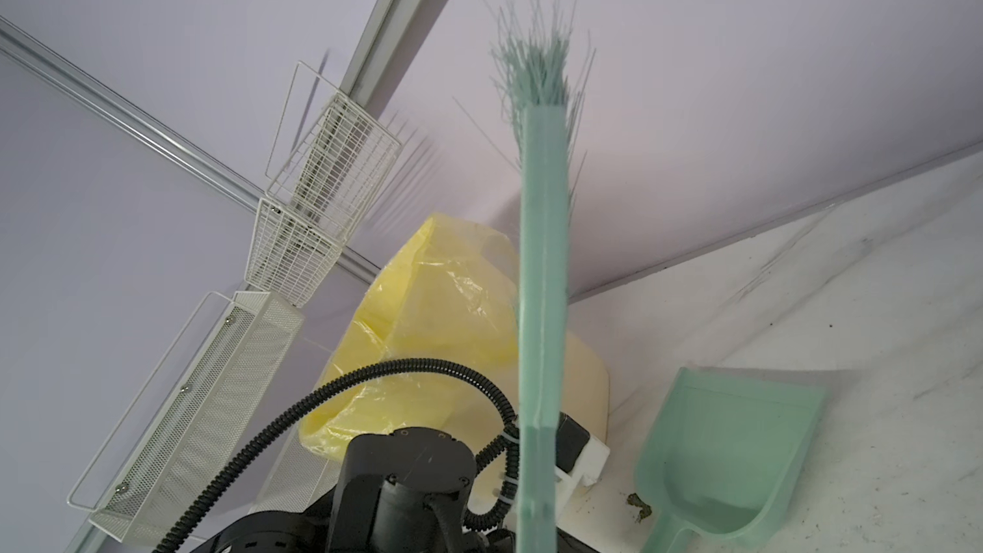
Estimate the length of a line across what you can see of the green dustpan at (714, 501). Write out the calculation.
Real size ≈ 12.5 cm
Edges: (635, 474), (780, 524)
Size in pixels = sqrt((780 - 635)^2 + (524 - 474)^2) = 153 px
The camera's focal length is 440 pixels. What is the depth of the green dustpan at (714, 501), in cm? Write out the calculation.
Depth = focal length * real size / size in pixels = 440 * 12.5 / 153 = 35.9 cm
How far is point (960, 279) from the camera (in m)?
0.303
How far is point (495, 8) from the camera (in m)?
0.393
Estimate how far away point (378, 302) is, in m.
0.545
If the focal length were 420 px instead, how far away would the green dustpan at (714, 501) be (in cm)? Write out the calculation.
Depth = focal length * real size / size in pixels = 420 * 12.5 / 153 = 34.3 cm
